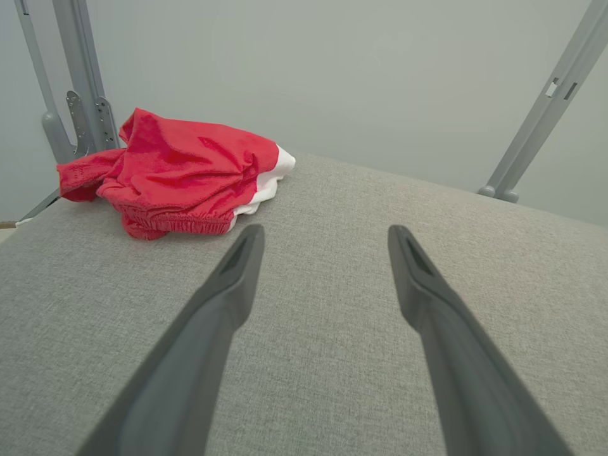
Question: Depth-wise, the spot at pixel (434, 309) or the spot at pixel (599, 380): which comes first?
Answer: The spot at pixel (434, 309).

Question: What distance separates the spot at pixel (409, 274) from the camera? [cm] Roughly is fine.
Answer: 8 centimeters.

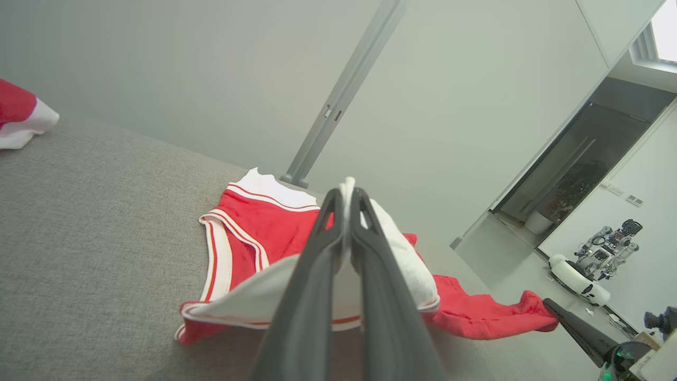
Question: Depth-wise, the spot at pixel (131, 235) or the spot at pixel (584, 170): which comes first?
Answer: The spot at pixel (131, 235).

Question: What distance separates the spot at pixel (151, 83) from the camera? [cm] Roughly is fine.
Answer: 61 centimeters.

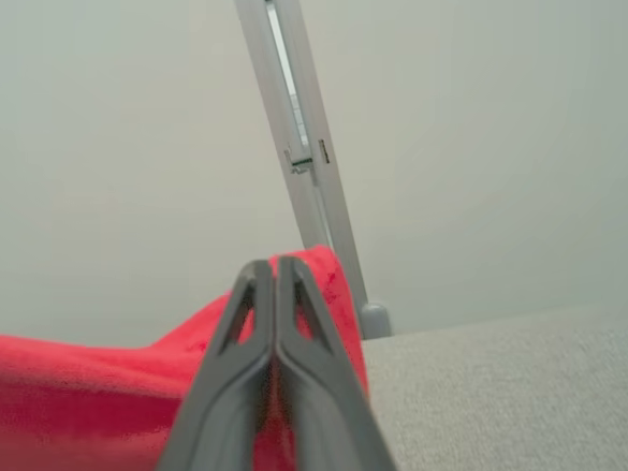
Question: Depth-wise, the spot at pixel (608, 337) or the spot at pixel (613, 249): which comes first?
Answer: The spot at pixel (608, 337).

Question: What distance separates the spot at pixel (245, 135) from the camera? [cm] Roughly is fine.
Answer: 73 centimeters.

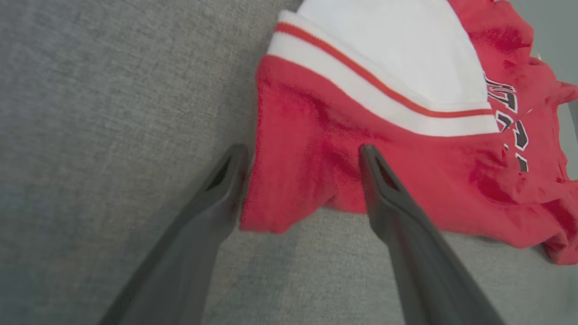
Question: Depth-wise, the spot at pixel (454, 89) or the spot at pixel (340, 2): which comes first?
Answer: The spot at pixel (340, 2).

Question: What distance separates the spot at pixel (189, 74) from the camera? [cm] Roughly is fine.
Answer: 10 centimeters.

